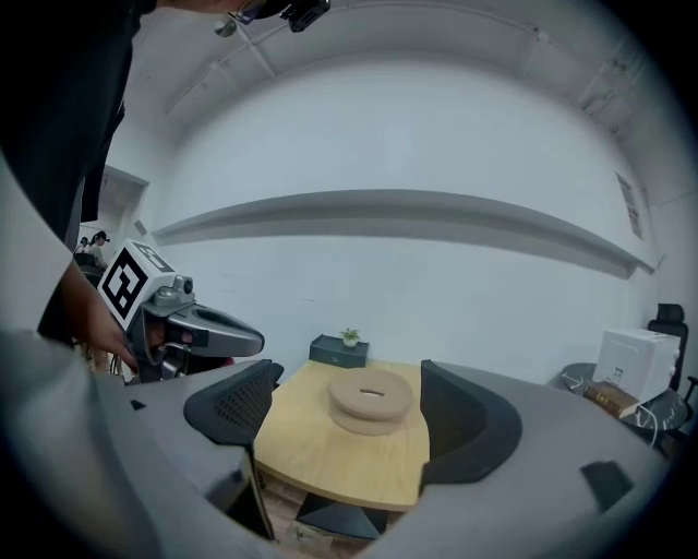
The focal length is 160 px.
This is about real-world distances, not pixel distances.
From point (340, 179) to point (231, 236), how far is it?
2.762 ft

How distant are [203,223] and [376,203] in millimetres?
1381

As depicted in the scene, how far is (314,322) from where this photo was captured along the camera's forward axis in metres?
0.816

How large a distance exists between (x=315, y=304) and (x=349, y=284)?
0.660 ft

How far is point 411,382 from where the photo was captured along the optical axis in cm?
55.3

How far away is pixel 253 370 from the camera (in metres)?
0.073

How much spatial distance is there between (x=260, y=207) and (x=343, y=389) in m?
0.985

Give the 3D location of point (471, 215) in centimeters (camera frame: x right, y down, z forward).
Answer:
(59.6, -30.6, 65.7)

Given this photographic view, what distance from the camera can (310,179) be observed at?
27.06 inches

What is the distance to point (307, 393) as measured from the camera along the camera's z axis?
44.6 cm

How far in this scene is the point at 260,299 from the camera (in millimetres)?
900

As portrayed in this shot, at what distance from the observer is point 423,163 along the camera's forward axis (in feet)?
1.887

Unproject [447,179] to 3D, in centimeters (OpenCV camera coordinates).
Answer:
(40.4, -40.3, 54.9)

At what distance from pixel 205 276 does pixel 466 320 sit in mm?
1689

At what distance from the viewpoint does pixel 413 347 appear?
2.293ft

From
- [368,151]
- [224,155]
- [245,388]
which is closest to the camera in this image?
[245,388]

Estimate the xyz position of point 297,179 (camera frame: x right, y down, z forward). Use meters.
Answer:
(-0.244, -0.478, 0.705)

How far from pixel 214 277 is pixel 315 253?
32.84 inches

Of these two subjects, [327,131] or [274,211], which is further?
[274,211]

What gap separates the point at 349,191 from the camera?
0.655 meters

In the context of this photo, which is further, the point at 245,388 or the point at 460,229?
the point at 460,229

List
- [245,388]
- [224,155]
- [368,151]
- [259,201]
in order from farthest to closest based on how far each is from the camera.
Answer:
[224,155] > [259,201] > [368,151] > [245,388]
